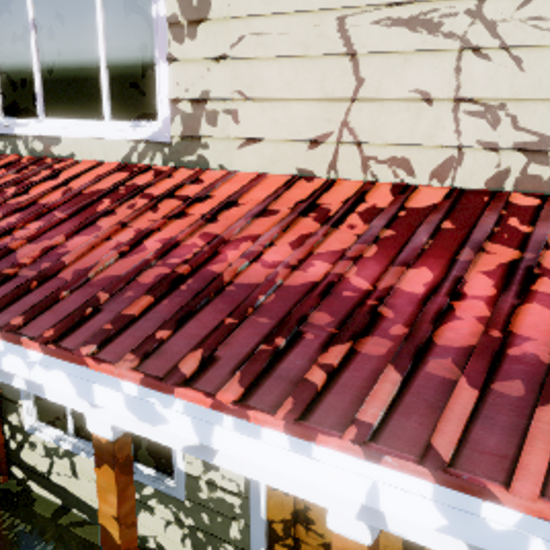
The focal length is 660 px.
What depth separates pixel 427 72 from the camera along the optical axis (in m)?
3.67

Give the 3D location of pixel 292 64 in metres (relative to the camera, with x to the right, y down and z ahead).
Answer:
(0.08, -1.28, 4.01)

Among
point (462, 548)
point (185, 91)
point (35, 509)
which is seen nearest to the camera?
point (462, 548)

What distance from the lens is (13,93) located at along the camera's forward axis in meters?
5.27

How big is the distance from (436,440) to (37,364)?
166 cm

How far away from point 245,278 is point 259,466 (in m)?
0.99

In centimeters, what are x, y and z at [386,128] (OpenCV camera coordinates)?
(60, -84, 386)

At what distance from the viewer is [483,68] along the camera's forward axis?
355cm

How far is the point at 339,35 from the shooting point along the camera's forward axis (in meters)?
3.83

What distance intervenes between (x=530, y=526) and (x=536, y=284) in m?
1.20

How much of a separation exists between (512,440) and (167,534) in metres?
4.37

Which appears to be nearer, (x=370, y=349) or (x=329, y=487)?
(x=329, y=487)

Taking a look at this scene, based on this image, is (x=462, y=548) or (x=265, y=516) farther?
(x=265, y=516)

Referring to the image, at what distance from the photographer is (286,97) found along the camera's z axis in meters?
4.07

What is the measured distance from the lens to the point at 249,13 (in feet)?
13.2

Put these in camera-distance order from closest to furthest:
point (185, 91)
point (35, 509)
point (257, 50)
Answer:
point (257, 50) → point (185, 91) → point (35, 509)

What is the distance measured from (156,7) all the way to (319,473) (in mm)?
3388

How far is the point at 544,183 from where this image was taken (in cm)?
358

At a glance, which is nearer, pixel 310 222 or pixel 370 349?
pixel 370 349

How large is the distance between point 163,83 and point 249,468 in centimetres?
296

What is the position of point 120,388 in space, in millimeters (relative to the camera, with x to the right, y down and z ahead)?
(-624, 451, 2551)

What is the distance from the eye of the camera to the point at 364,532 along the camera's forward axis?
239cm

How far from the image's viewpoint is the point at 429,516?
2046 millimetres
